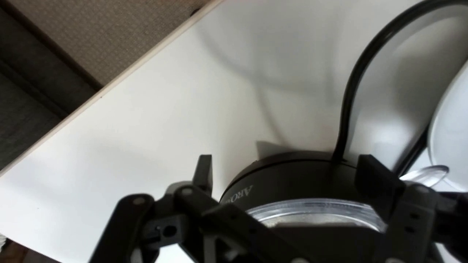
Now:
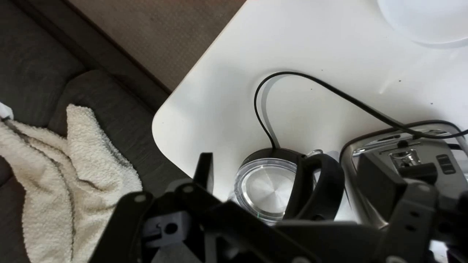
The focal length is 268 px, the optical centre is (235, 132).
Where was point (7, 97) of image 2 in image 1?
out of view
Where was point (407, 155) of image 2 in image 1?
out of view
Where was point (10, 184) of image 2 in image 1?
out of view
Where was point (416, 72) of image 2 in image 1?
hidden
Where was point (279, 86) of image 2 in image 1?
hidden
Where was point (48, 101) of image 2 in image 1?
out of view
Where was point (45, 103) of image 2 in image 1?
out of view
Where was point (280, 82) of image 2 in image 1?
hidden
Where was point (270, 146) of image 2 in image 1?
hidden
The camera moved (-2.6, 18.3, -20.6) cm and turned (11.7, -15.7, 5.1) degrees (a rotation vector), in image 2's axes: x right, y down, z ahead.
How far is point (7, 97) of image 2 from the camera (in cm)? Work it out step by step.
Match in image 1: out of view, so can't triangulate
Estimated depth ≈ 101.6 cm
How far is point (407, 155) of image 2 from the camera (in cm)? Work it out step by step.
Match in image 1: out of view, so can't triangulate
Estimated depth ≈ 39.0 cm
